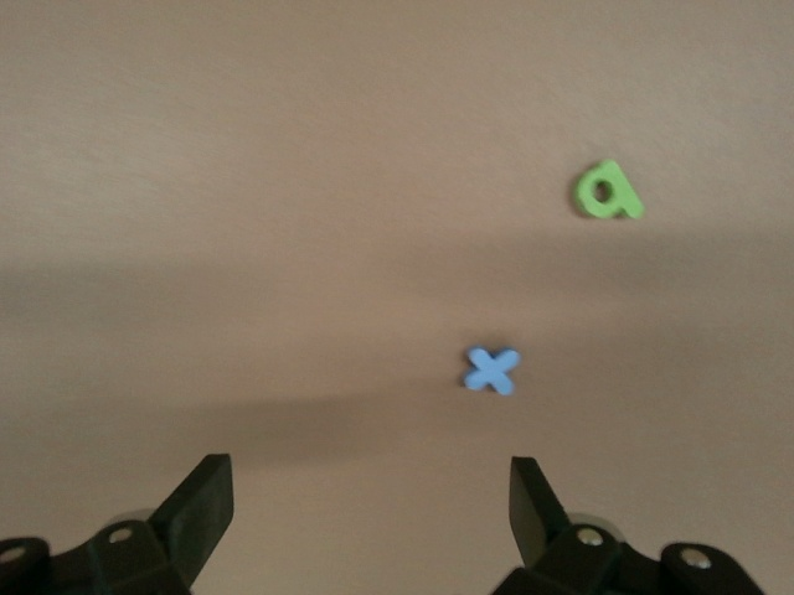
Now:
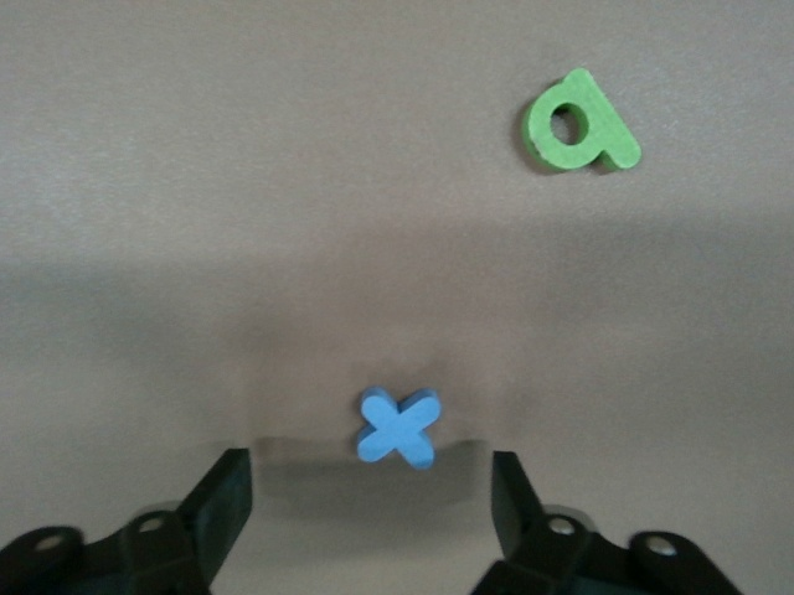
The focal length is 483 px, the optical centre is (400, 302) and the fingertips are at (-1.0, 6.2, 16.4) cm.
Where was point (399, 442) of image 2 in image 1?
[491, 378]
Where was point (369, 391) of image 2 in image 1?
[473, 346]
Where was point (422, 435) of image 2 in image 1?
[507, 374]
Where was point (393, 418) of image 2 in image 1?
[489, 362]
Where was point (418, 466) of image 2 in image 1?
[504, 393]
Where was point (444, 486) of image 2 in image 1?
[520, 408]
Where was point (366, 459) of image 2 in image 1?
[471, 388]
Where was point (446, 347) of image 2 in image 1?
[521, 321]
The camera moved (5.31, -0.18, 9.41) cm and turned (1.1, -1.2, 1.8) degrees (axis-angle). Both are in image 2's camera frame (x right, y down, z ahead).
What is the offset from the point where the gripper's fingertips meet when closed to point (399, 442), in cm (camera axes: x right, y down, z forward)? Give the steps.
Match in image 1: (491, 378)
Lens distortion: small
With the camera's turn undone = (491, 378) rotated by (-1.1, 1.2, -1.8) degrees = (504, 385)
Disparity in x = 504 - 399 = 105 px
Pixels from centre = 504 - 400 = 104 px
Depth = (focal length * move right - pixels from centre * move ahead) / disparity = (483 * 5.31 - 104 * 9.41) / 105 = (2564.73 - 978.64) / 105 = 1586.09 / 105 = 15.1 cm
Right of the camera = (x - centre x) * depth / focal length = (399 - 400) * 15.1 / 483 = 0.0 cm
Down from the camera = (y - centre y) * depth / focal length = (442 - 302) * 15.1 / 483 = 4.4 cm
From the fingertips = (right, down, depth) - fingertips = (0.0, 4.4, 15.1) - (-1.0, 6.2, 16.4) = (1.0, -1.8, -1.3) cm
Is that point where the fingertips would close? no
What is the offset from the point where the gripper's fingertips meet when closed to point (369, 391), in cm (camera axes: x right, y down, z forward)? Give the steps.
Match in image 1: (473, 346)
Lens distortion: small
With the camera's turn undone = (473, 346) rotated by (-1.1, 1.2, -1.8) degrees = (485, 353)
Disparity in x = 485 - 369 = 116 px
Pixels from centre = 485 - 400 = 85 px
Depth = (focal length * move right - pixels from centre * move ahead) / disparity = (483 * 5.31 - 85 * 9.41) / 116 = (2564.73 - 799.85) / 116 = 1764.88 / 116 = 15.2 cm
Right of the camera = (x - centre x) * depth / focal length = (369 - 400) * 15.2 / 483 = -1.0 cm
Down from the camera = (y - centre y) * depth / focal length = (391 - 302) * 15.2 / 483 = 2.8 cm
From the fingertips = (right, down, depth) - fingertips = (-1.0, 2.8, 15.2) - (-1.0, 6.2, 16.4) = (0.0, -3.4, -1.2) cm
Is that point where the fingertips would close? no
